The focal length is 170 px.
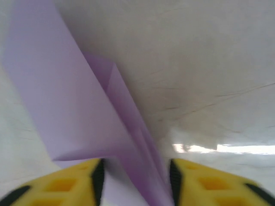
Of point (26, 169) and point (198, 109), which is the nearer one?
point (198, 109)

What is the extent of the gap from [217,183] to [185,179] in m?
0.01

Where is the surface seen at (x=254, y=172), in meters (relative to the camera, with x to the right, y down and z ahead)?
(0.077, 0.044, 0.107)

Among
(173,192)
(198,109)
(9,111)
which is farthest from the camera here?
(9,111)

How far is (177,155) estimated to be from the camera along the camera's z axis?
4.74 inches

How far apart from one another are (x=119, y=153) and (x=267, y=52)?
0.11 meters

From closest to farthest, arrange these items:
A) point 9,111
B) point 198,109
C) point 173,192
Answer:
point 173,192
point 198,109
point 9,111

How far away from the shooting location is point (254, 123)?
0.329 feet

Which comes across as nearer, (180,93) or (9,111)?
(180,93)

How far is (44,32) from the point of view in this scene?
0.406 ft

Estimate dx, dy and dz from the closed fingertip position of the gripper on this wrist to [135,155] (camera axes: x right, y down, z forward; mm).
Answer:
(-1, 0, 23)

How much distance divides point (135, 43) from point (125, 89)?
3.1 centimetres

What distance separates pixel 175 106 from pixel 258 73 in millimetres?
50

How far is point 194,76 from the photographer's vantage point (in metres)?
0.10

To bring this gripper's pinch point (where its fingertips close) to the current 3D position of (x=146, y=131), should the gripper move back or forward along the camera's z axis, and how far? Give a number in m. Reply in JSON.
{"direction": "forward", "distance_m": 0.029}

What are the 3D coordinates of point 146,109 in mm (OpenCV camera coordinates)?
(8, 4, 118)

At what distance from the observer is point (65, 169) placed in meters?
0.08

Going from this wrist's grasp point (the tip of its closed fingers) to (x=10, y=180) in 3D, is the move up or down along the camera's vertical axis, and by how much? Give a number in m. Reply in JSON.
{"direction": "down", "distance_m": 0.051}

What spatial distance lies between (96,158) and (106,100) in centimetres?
4.6

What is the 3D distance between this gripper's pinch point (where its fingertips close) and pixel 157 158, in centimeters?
3.4

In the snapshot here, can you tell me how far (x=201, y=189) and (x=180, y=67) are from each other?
0.227ft

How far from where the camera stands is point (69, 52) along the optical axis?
12.1 centimetres

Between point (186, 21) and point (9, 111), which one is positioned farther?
point (9, 111)

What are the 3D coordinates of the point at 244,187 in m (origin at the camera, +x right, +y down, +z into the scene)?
(0.040, 0.031, 0.061)

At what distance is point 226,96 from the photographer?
10.1 cm

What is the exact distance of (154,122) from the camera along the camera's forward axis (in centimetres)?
11.9

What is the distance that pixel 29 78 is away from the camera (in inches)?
5.50
